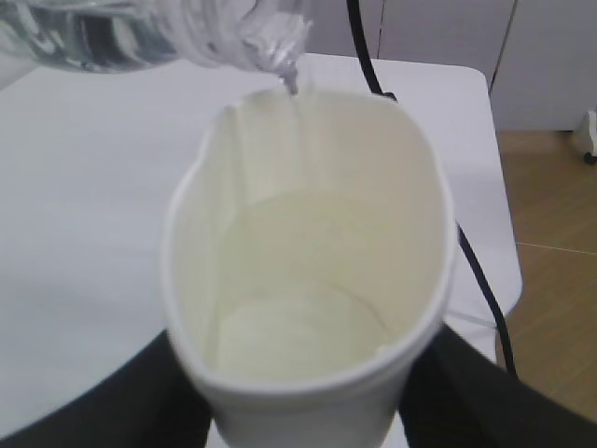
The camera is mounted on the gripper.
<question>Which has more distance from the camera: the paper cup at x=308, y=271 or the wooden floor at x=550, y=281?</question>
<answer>the wooden floor</answer>
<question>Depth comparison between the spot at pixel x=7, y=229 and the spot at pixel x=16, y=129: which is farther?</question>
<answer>the spot at pixel x=16, y=129</answer>
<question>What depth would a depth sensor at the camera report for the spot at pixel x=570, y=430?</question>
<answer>6.3 cm</answer>
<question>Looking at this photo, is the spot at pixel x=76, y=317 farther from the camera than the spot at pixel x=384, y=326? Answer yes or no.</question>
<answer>yes</answer>
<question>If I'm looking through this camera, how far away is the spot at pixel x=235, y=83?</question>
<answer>59.9 cm</answer>
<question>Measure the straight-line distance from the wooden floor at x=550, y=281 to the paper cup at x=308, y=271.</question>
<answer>120.6 cm</answer>
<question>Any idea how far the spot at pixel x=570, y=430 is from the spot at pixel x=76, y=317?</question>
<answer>31.7 cm</answer>
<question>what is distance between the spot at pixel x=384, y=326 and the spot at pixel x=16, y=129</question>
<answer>51.3 cm</answer>
